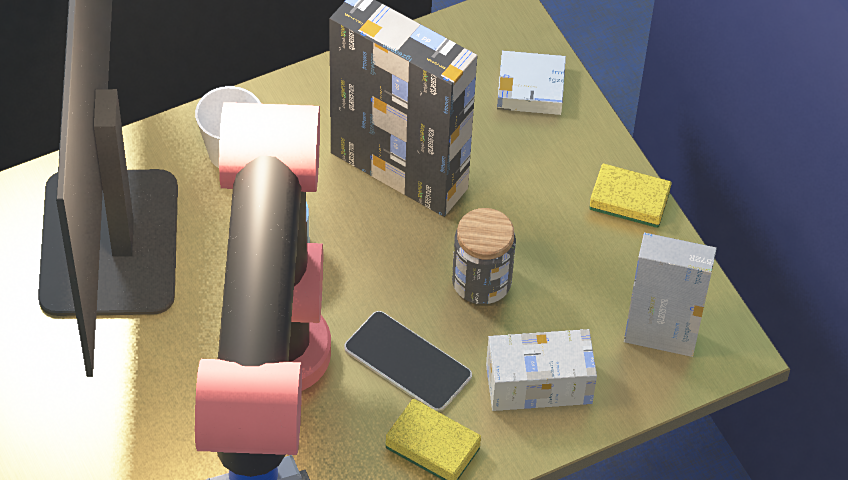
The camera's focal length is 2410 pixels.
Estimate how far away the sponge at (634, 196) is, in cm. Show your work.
Physical size ≈ 9.4 cm
Opposite edges: (595, 186), (665, 205)
Apparent size = √((665 - 595)² + (205 - 186)²) = 73 px
Depth = focal length × physical size / apparent size = 2410 × 9.4 / 73 = 310.3 cm
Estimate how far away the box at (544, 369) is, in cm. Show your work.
Physical size ≈ 13.0 cm
Opposite edges: (487, 373), (595, 366)
Apparent size = √((595 - 487)² + (373 - 366)²) = 108 px
Depth = focal length × physical size / apparent size = 2410 × 13.0 / 108 = 290.1 cm
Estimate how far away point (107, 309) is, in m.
2.996
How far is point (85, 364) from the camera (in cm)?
276.3
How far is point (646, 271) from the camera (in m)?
2.865
